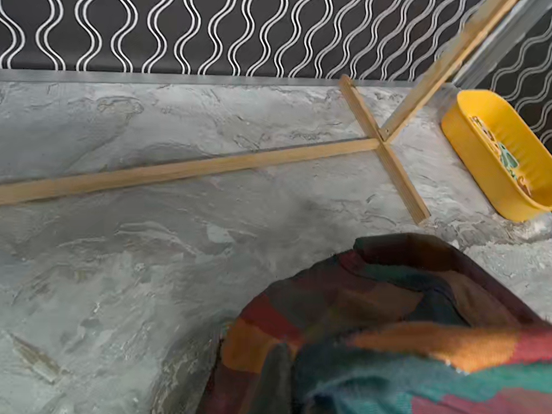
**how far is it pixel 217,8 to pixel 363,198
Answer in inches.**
About 12.4 in.

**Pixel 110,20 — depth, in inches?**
About 17.9 in.

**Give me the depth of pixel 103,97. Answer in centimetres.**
About 47.2 cm.

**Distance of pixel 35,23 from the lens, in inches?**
About 17.0 in.

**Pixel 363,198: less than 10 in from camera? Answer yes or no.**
No.

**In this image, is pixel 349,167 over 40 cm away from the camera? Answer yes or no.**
Yes.

